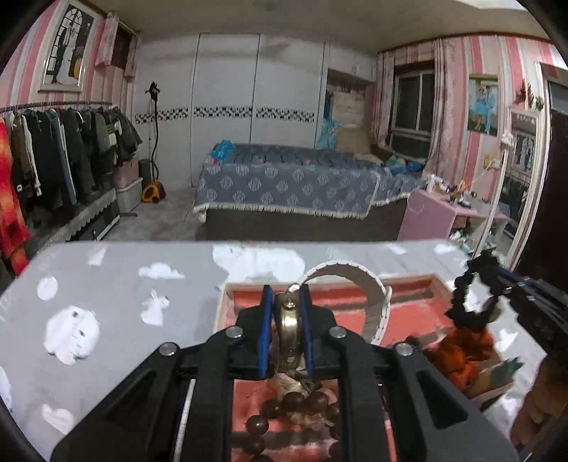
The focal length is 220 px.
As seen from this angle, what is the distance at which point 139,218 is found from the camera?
213.6 cm

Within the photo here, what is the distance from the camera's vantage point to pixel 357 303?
11.15 inches

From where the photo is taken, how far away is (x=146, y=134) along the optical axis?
8.563ft

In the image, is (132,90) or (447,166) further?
(132,90)

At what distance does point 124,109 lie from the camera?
7.270 ft

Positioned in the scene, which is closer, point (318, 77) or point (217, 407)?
point (217, 407)

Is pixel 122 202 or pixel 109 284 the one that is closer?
pixel 109 284

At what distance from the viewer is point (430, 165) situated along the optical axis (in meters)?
1.96

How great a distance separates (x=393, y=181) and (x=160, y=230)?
217.0 cm

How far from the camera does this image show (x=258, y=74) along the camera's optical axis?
2.59m

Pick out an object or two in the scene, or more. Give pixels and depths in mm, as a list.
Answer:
- wooden beads (287, 406): 139 mm
- watch (289, 325): 95 mm
- crowded tray (431, 281): 300 mm

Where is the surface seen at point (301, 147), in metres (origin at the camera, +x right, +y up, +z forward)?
(0.271, 1.361, 3.257)

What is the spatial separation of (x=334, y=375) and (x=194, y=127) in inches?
135.64

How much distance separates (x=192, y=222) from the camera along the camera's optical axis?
2164 millimetres

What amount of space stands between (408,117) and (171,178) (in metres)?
3.76

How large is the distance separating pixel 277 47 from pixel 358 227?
2941 mm

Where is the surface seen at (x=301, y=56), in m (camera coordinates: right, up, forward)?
(0.269, 2.718, 2.533)

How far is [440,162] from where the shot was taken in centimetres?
183.4
